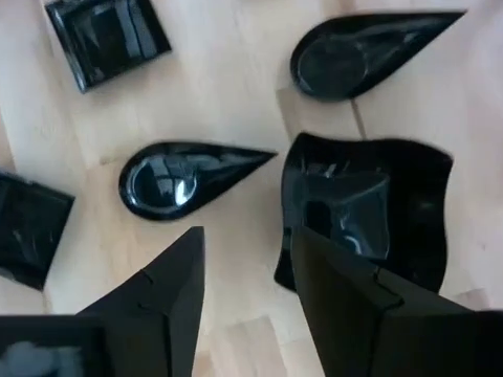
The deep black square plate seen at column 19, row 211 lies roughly 177 mm from the fingertips.
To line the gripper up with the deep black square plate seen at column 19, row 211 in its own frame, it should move 141 mm left and 36 mm down.
